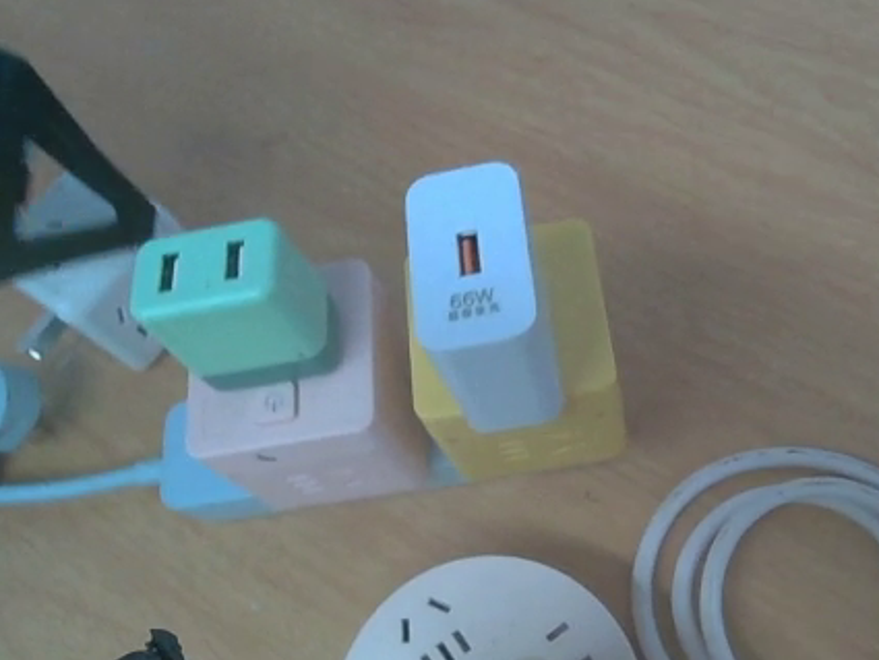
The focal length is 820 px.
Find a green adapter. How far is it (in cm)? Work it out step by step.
Location: (236, 305)
Edge pixels: (141, 323), (327, 289)
Size in pixels = sqrt((327 - 141)^2 + (323 - 289)^2) = 189 px
True size: about 4.9 cm
Depth = focal length * true size / size in pixels = 820 * 4.9 / 189 = 21.3 cm
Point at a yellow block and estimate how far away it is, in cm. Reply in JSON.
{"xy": [586, 435], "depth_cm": 25.6}
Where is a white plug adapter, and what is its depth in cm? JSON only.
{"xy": [474, 617], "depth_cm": 26.5}
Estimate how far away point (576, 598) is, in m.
0.262
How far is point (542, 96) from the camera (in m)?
0.382
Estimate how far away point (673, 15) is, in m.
0.389
